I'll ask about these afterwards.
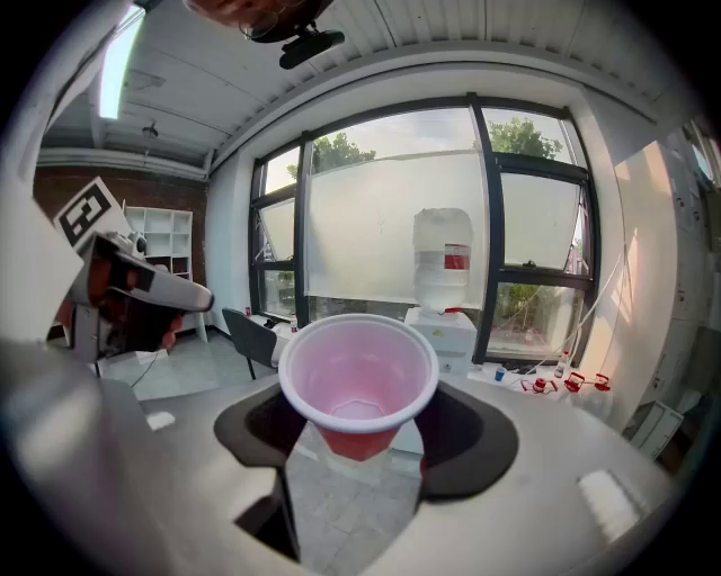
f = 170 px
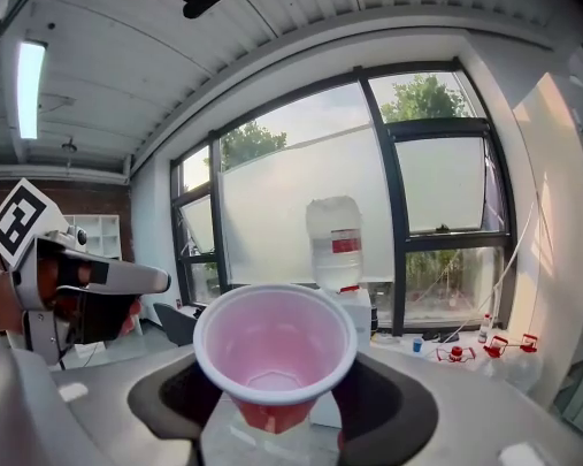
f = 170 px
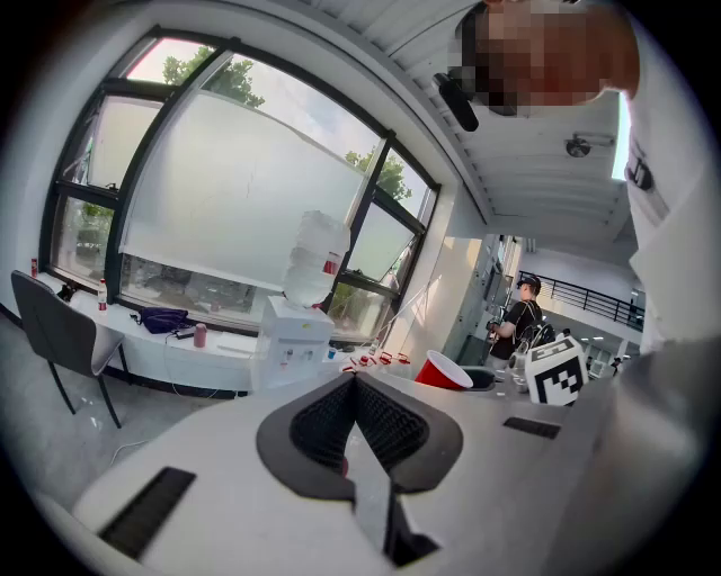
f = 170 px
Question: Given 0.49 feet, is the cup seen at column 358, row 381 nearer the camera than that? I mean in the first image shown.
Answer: yes

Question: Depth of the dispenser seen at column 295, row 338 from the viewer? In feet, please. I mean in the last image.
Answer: 2.4 feet

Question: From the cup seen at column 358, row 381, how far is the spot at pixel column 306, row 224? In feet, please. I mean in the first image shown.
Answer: 5.8 feet

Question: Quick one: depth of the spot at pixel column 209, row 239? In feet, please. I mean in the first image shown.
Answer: 6.8 feet

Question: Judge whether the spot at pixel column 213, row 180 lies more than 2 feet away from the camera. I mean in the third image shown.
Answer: yes

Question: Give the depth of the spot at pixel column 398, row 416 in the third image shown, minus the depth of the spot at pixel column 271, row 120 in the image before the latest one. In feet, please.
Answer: -5.1 feet

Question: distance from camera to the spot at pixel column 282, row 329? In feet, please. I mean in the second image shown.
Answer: 0.3 feet

